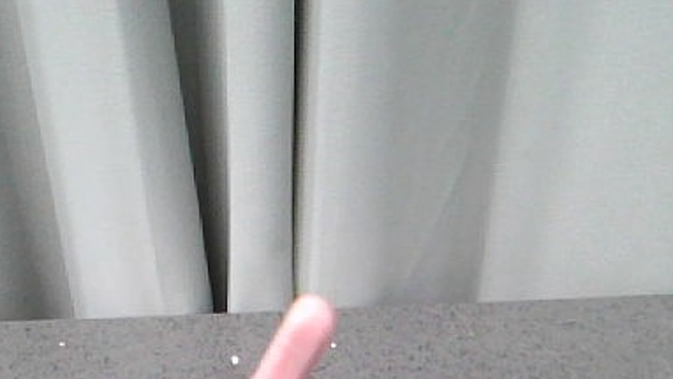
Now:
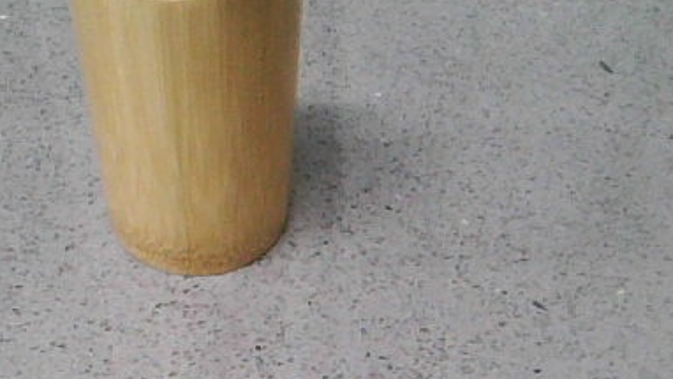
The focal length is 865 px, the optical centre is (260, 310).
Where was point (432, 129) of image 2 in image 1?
out of view
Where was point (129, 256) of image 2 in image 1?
out of view
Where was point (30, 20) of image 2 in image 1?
out of view
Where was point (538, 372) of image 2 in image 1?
out of view
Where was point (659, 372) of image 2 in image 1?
out of view
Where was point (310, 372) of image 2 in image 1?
out of view
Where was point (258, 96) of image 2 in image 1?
out of view
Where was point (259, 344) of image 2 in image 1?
out of view
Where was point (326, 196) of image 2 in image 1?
out of view
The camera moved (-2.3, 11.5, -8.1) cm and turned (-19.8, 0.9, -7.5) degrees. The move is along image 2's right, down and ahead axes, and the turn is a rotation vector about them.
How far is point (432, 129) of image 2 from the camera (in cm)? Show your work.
In image 1: out of view, so can't triangulate
Depth by eye ≈ 42.3 cm
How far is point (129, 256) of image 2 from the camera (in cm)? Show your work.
In image 1: out of view, so can't triangulate
Depth by eye ≈ 36.5 cm
